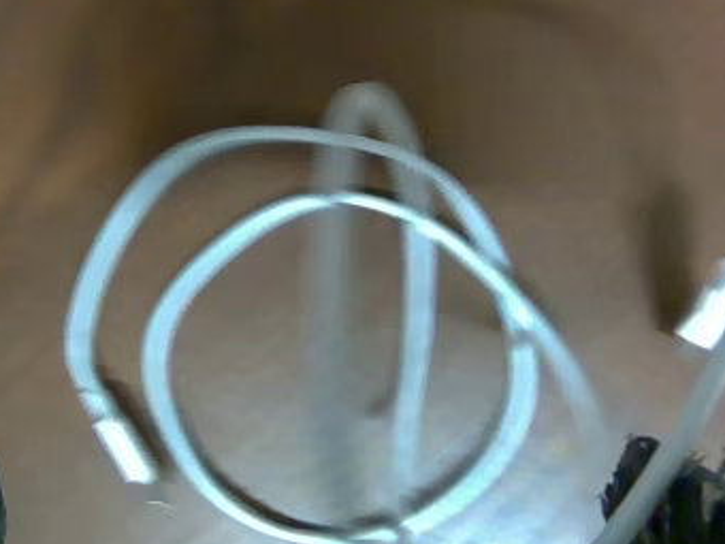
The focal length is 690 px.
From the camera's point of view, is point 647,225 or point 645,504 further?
point 647,225

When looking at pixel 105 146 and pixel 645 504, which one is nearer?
pixel 645 504

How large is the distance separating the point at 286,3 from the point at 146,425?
0.107 meters

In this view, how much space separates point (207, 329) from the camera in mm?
166

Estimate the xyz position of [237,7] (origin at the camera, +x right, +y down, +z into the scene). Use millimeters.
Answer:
(-29, -61, 158)

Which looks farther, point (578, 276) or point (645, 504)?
point (578, 276)

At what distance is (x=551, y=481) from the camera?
17.2 cm

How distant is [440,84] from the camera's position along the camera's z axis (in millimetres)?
161

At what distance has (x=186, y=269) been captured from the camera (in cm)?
16.5

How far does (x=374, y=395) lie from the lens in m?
0.169

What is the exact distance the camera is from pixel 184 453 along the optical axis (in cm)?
17.0

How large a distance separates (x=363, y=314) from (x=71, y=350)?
7.3 centimetres

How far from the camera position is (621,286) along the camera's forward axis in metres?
0.167

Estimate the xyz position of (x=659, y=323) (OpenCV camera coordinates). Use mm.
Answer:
(68, 12, 168)

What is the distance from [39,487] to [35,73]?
0.104 metres

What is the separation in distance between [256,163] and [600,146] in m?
0.079

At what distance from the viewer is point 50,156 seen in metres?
0.161

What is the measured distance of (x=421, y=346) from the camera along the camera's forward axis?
16.8 centimetres

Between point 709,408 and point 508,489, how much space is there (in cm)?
5.0

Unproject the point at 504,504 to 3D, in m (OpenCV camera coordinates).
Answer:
(0.034, 0.057, 0.173)

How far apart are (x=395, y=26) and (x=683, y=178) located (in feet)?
0.242
